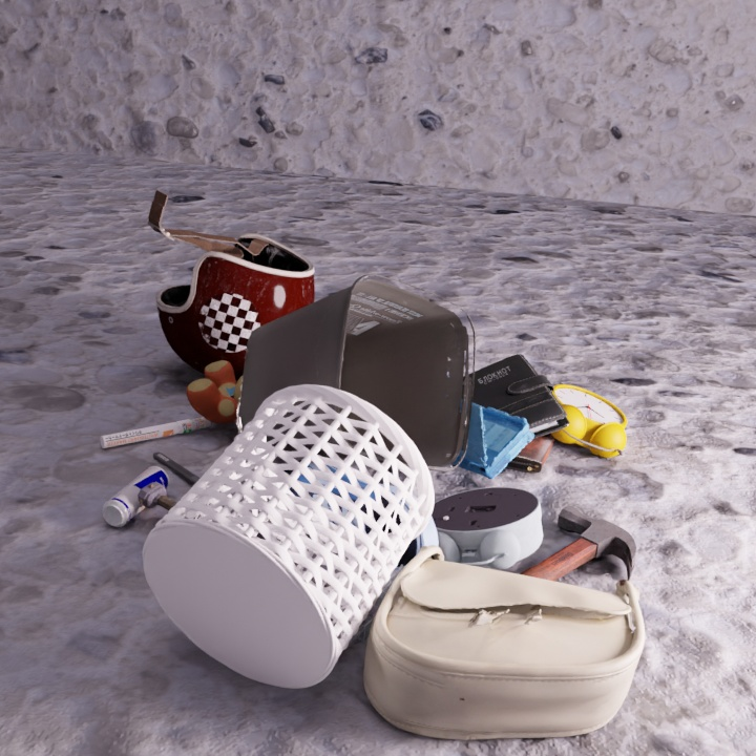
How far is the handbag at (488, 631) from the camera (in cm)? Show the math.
Opposite edges: (367, 644), (644, 644)
Physical size ≈ 23.2 cm
Apparent size = 644 - 367 = 277 px
Focal length ≈ 960 px
Distance from the camera = focal length * physical size / apparent size = 960 * 23.2 / 277 = 80.4 cm
